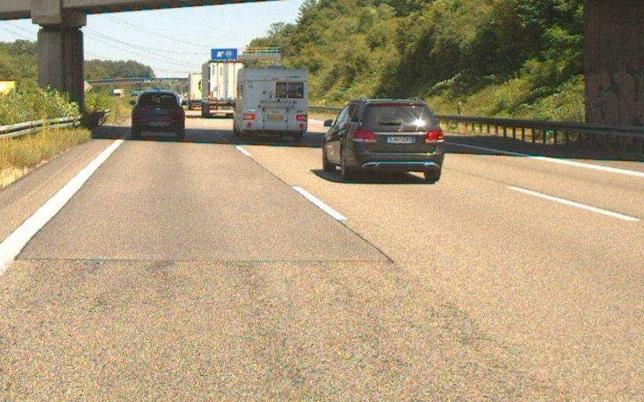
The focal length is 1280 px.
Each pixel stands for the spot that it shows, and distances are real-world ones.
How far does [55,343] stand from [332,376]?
1870 millimetres

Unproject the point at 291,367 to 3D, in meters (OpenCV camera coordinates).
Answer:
(-0.18, 0.91, 7.47)

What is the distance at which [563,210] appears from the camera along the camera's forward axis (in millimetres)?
18079

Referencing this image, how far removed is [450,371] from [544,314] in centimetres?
220

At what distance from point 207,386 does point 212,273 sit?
4258 mm

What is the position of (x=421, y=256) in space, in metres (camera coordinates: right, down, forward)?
(0.96, 0.51, 12.69)

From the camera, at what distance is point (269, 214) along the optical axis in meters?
16.9

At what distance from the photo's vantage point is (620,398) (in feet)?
22.6

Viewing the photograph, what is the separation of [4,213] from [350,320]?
8.64 meters

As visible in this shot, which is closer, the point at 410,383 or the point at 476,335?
the point at 410,383

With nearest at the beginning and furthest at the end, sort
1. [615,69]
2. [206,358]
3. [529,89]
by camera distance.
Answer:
[206,358]
[615,69]
[529,89]

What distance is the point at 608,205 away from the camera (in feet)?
61.4

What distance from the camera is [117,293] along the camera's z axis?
9939 millimetres

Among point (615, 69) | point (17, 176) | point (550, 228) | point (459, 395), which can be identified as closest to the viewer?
point (459, 395)

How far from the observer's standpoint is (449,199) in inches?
778

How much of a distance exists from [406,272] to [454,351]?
11.8ft

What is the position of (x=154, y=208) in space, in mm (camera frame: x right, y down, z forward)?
(-2296, 107, 17486)

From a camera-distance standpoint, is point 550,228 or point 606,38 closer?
point 550,228

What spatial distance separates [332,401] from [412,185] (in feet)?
53.3

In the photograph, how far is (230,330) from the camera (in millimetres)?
8489

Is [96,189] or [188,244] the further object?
[96,189]

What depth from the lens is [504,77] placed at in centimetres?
6937

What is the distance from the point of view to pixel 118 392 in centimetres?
674
